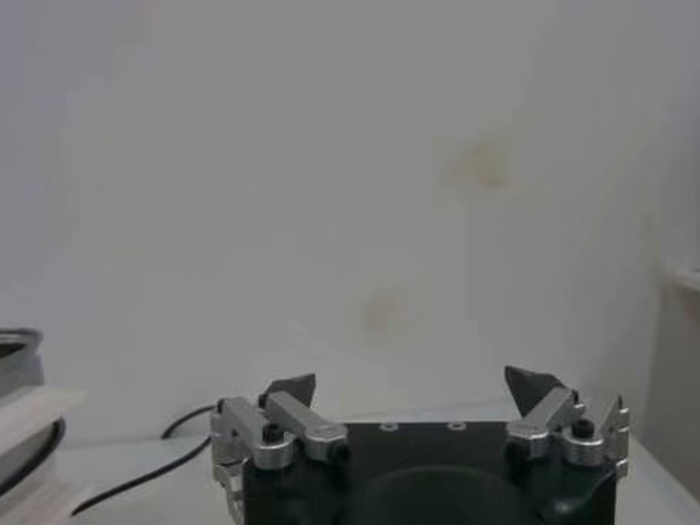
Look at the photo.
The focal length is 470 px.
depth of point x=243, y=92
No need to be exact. 23 inches
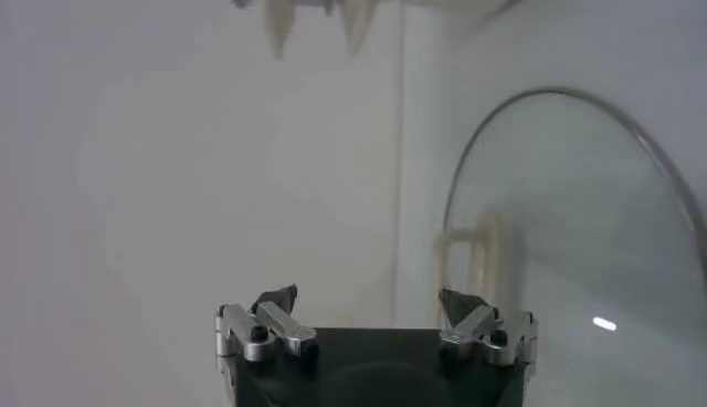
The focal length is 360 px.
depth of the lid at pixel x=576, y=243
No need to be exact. 9 inches
